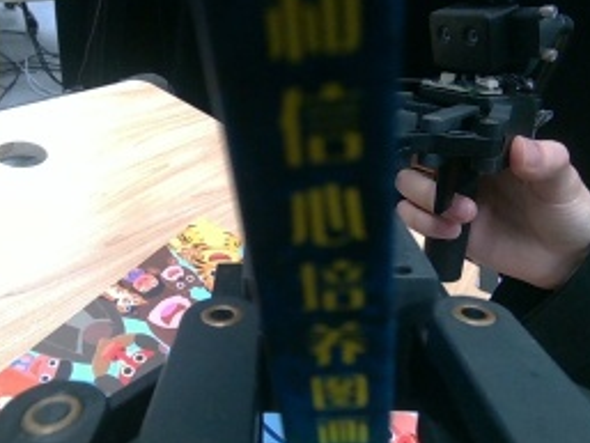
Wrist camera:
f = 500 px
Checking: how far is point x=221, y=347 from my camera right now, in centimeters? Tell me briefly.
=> Close to 6.7 centimeters.
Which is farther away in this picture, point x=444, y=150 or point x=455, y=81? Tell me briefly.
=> Probably point x=455, y=81.
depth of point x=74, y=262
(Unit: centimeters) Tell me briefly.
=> Point x=74, y=262 sits about 39.7 centimeters away.
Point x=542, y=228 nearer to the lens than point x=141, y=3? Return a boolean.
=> true
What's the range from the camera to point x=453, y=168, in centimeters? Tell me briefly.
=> I'd estimate 24.3 centimeters.
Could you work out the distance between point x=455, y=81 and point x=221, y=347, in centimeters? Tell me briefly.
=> Roughly 24.6 centimeters.
